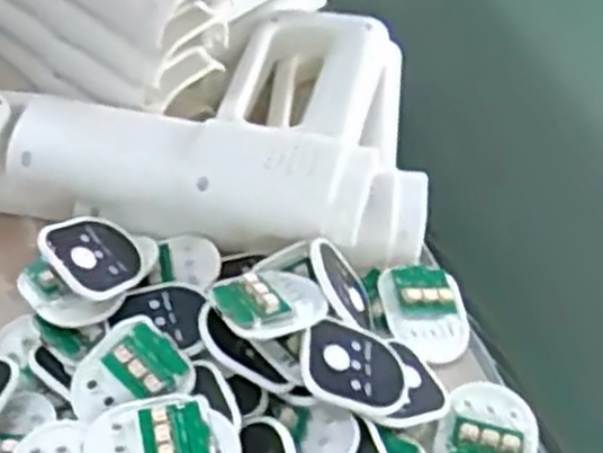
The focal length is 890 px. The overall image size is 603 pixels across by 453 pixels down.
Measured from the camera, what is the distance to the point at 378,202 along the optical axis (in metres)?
0.530

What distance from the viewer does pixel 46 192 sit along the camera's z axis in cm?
51.4

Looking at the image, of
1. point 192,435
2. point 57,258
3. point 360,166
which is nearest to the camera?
point 192,435

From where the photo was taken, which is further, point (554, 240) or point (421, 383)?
point (554, 240)

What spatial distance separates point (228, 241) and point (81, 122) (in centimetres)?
11.3

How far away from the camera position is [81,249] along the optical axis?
45.1 centimetres

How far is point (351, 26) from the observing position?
0.604 metres

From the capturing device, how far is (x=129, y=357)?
41.9 cm

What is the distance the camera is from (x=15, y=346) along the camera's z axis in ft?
1.515

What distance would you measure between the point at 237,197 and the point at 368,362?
11.7 centimetres

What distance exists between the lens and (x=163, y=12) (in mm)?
491

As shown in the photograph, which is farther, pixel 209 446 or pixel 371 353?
pixel 371 353

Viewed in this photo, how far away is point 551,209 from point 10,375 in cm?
55.7

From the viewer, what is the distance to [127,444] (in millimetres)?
396

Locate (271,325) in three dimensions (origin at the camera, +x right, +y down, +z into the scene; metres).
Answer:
(-0.015, 0.048, 0.433)

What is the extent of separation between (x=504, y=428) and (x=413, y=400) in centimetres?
4.9

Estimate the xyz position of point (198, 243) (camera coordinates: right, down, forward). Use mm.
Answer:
(-59, 10, 504)

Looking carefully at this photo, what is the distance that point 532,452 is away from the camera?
461 mm

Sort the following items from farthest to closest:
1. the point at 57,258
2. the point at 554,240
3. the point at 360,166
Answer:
the point at 554,240, the point at 360,166, the point at 57,258

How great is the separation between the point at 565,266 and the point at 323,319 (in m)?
0.440

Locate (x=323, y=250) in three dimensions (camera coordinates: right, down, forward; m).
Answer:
(0.011, 0.013, 0.479)

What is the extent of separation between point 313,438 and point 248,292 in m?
0.078

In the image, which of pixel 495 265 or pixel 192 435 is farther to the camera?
pixel 495 265
